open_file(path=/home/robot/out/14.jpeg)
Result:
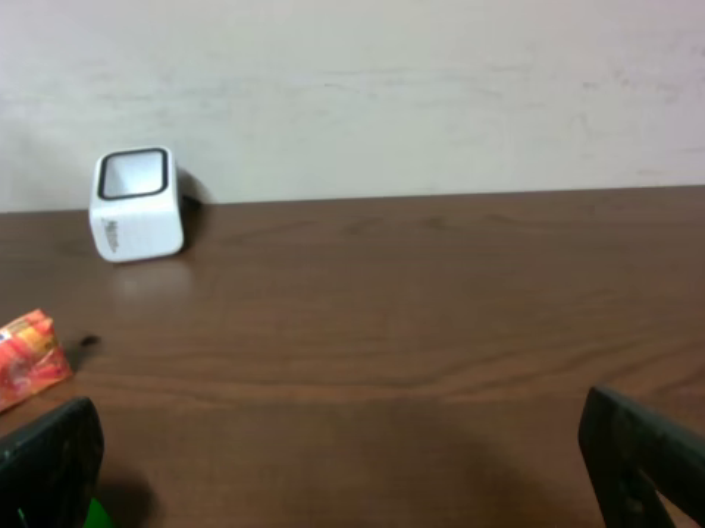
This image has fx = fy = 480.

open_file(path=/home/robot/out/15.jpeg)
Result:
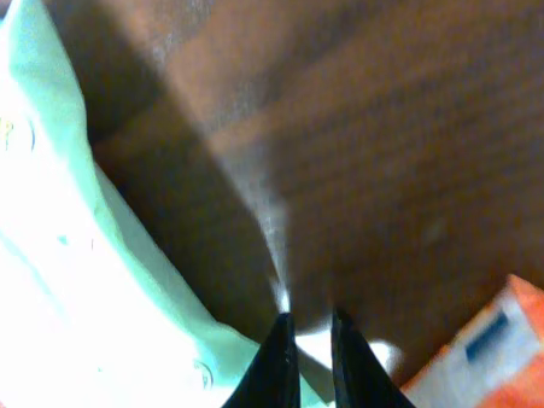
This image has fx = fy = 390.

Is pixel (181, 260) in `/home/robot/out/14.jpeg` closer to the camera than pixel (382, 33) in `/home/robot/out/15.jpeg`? No.
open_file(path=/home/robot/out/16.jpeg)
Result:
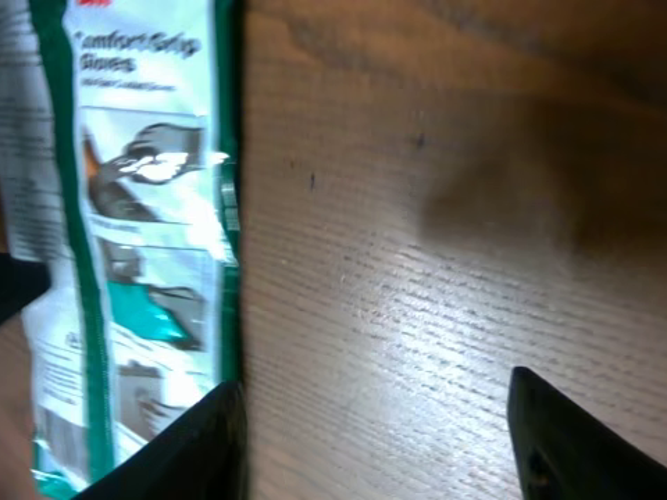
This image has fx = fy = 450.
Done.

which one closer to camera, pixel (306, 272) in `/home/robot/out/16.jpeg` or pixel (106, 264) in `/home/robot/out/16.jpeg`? pixel (306, 272) in `/home/robot/out/16.jpeg`
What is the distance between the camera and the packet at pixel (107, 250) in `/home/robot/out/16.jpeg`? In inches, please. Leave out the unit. 7.8
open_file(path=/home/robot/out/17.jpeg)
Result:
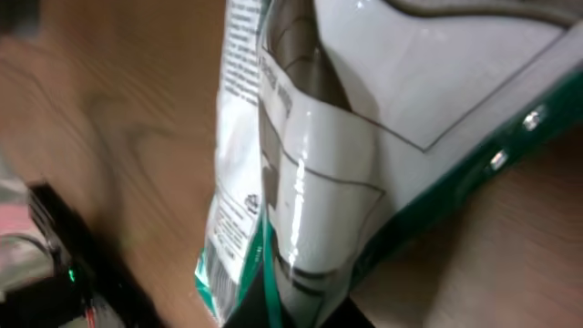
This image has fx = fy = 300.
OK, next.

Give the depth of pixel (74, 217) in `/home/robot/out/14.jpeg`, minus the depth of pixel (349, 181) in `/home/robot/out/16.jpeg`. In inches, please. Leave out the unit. 17.6
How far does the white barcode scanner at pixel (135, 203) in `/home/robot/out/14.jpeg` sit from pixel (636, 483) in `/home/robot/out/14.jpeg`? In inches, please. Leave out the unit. 18.6
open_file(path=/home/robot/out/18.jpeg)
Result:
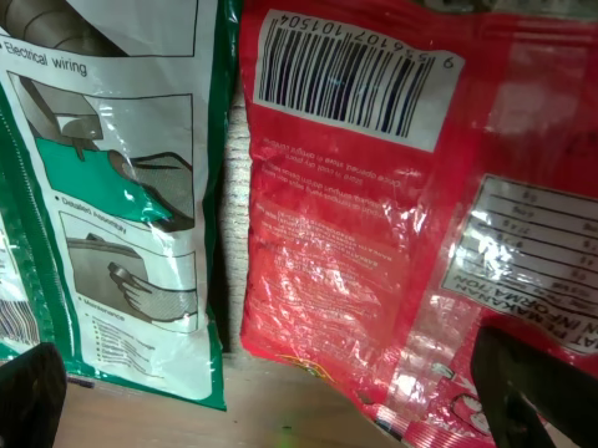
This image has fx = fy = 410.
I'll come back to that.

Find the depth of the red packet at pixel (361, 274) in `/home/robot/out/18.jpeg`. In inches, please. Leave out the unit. 4.3
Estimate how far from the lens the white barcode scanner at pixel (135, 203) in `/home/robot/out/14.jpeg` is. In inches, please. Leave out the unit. 18.2
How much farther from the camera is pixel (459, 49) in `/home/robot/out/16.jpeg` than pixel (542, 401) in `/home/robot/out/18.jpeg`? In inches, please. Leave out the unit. 1.7
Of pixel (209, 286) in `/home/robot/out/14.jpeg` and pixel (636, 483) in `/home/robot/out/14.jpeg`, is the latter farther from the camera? No.
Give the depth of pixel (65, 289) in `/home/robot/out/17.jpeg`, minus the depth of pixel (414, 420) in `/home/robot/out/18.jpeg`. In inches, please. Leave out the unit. 7.1
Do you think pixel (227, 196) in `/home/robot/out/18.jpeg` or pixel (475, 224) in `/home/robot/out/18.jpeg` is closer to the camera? pixel (475, 224) in `/home/robot/out/18.jpeg`
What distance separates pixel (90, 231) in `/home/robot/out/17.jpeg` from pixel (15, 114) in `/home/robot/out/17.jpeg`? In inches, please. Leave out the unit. 10.8
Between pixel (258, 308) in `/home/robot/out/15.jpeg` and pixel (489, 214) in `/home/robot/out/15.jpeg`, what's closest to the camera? pixel (489, 214) in `/home/robot/out/15.jpeg`
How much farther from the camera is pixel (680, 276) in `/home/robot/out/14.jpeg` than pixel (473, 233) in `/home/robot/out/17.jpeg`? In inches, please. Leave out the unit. 12.1
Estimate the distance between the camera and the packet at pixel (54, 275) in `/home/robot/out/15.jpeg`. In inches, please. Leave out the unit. 3.8
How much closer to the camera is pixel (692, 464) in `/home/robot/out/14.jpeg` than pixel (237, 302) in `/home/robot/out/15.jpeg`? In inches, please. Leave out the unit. 1.2
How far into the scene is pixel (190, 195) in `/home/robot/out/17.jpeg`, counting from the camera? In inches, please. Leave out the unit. 9.1
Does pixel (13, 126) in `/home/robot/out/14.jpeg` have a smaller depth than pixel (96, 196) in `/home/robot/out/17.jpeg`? No.
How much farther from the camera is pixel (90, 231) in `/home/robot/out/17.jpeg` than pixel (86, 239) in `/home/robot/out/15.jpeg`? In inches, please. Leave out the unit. 11.0
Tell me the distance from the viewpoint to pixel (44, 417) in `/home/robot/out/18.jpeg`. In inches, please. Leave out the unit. 3.1
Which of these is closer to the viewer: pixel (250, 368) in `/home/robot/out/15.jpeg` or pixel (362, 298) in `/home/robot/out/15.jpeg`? pixel (250, 368) in `/home/robot/out/15.jpeg`
